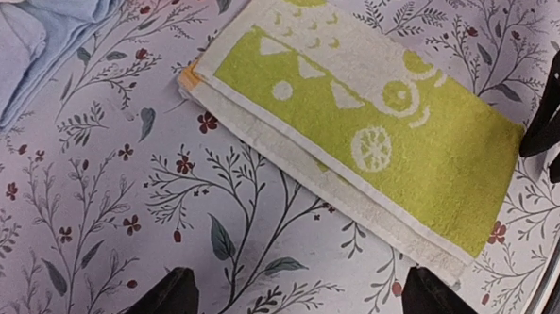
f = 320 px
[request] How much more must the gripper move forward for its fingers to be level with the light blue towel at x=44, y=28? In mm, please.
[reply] 184 mm
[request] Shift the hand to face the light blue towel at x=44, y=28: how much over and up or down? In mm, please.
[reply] left by 242 mm, up by 69 mm
